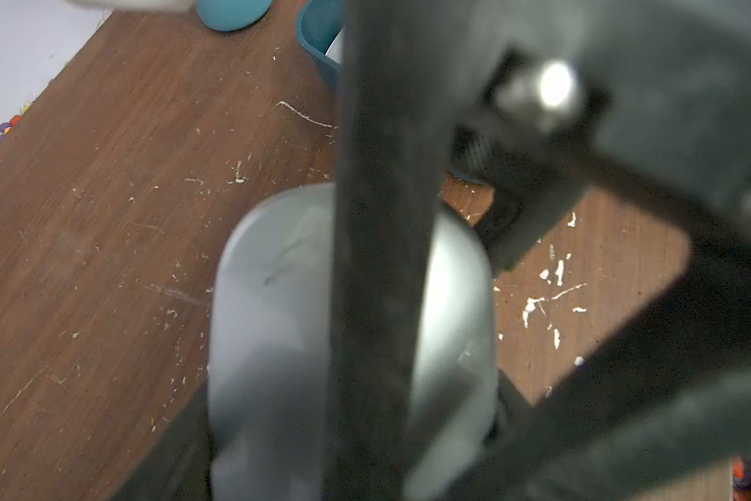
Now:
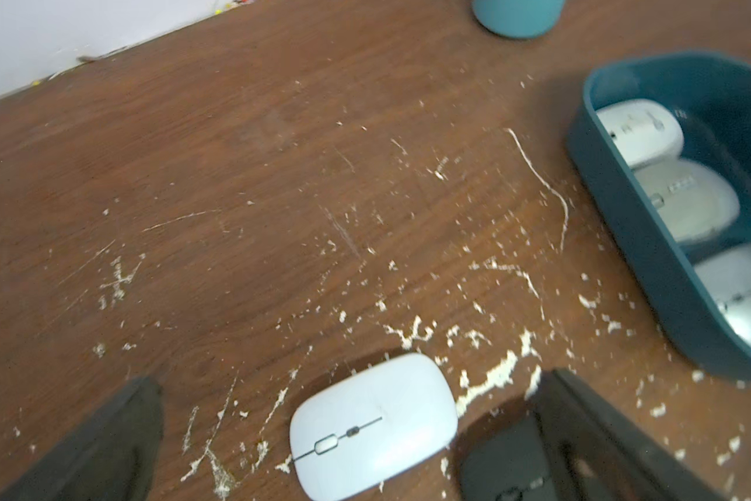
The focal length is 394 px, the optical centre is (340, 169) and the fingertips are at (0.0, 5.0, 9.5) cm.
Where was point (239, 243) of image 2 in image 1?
[81, 381]
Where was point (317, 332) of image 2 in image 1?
[187, 401]
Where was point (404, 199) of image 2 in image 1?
[219, 222]
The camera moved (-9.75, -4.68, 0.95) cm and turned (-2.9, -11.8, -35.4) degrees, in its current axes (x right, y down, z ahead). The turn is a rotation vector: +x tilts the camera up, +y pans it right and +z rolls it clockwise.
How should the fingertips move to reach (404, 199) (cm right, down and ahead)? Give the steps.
In image 1: (219, 222)
Lens distortion: small
Without the rotation = (219, 222) rotated by (2.9, 11.8, 35.4) degrees = (297, 149)
Disparity in x = 297 - 404 = -107 px
Pixels from centre = 297 - 340 = -43 px
Depth = (focal length * move right - pixels from centre * move ahead) / disparity = (394 * (-9.75) - (-43) * 0.95) / (-107) = (-3841.5 - (-40.85)) / (-107) = -3800.65 / (-107) = 35.5 cm
Right of the camera = (x - centre x) * depth / focal length = (404 - 340) * 35.5 / 394 = 5.8 cm
Down from the camera = (y - centre y) * depth / focal length = (199 - 169) * 35.5 / 394 = 2.7 cm
Offset = (right, down, depth) - fingertips = (5.8, 2.7, 35.5) - (0.0, 5.0, 9.5) = (5.8, -2.3, 26.0) cm
Is that point where the fingertips would close? no
